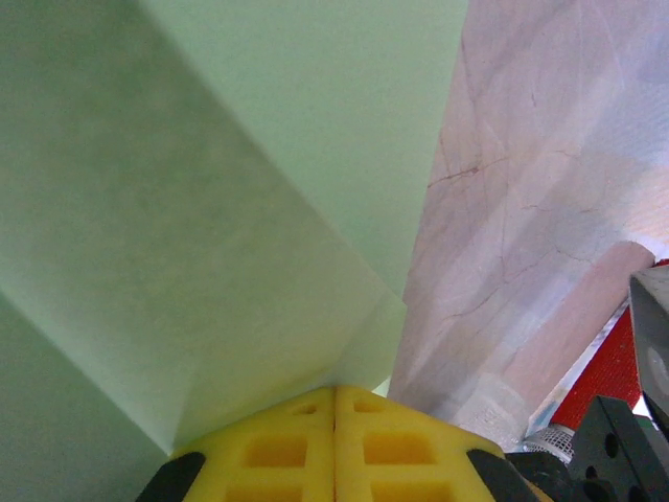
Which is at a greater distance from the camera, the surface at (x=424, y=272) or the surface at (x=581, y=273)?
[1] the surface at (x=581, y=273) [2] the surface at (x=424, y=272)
1
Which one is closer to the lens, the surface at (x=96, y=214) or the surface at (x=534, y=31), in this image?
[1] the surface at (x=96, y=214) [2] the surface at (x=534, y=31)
1
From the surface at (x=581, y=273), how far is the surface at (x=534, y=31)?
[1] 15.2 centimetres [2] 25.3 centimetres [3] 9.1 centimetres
1
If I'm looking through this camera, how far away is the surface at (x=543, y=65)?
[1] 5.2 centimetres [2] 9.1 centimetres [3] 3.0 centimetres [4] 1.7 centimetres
2
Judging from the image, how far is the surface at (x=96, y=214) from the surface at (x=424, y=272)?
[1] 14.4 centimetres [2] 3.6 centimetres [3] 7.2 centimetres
3
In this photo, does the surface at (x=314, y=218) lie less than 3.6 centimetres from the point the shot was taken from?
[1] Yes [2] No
2
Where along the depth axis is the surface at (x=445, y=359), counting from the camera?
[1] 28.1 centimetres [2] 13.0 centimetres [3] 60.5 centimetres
2
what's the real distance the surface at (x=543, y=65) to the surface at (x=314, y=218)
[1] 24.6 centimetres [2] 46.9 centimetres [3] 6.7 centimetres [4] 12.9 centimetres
3
